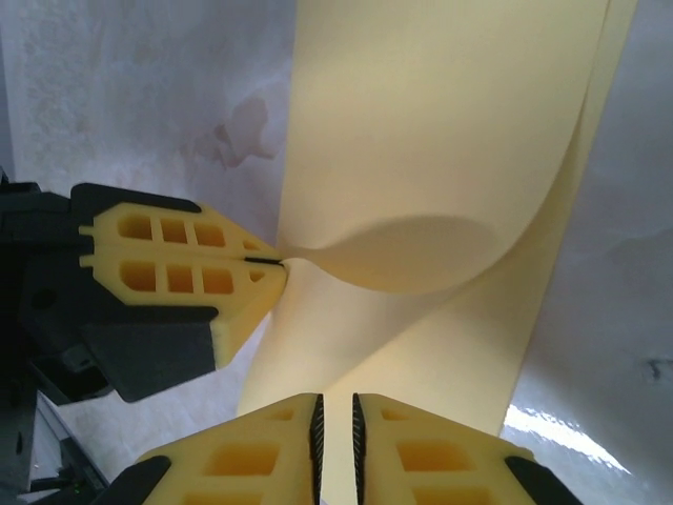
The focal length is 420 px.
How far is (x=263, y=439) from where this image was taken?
0.070m

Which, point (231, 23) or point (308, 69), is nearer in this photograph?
point (308, 69)

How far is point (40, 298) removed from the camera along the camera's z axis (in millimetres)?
105

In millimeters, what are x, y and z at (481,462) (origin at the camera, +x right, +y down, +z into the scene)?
(22, 31, 62)

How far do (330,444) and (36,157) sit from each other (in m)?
0.462

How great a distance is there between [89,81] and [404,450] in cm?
34.1

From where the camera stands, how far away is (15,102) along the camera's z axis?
1.585ft

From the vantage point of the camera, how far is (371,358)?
138 millimetres

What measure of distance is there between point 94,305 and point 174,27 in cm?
16.6

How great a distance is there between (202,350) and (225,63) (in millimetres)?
124

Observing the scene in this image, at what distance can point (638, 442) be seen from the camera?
0.088 m

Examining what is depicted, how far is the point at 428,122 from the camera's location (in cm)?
11.5

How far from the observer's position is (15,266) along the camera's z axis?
109 millimetres

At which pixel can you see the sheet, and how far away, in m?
(443, 126), 0.112 m

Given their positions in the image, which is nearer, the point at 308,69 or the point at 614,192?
the point at 614,192

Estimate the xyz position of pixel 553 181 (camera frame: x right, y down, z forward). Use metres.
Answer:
(0.050, -0.017, 0.094)

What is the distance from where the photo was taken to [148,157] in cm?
24.2

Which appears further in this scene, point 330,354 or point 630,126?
point 330,354
